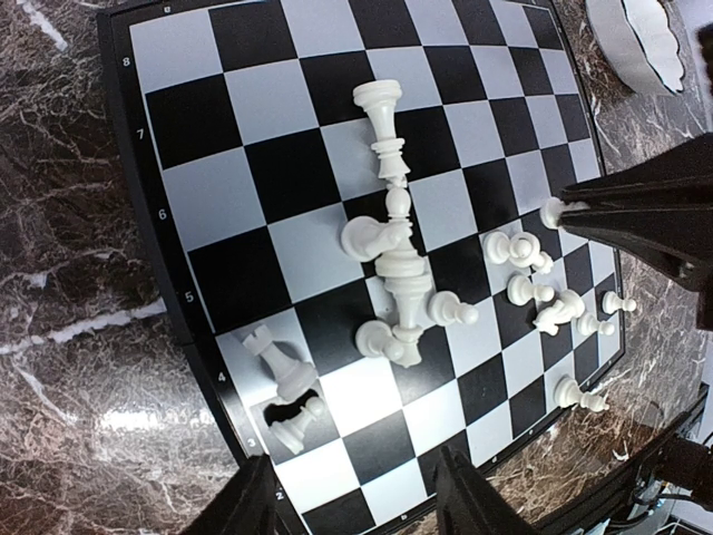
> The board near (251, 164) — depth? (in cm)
14 cm.
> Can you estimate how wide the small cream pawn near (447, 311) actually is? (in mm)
13 mm.
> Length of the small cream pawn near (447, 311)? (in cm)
2 cm.
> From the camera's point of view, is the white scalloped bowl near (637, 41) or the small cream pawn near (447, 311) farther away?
The white scalloped bowl.
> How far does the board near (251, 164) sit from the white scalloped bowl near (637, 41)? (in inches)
12 in.
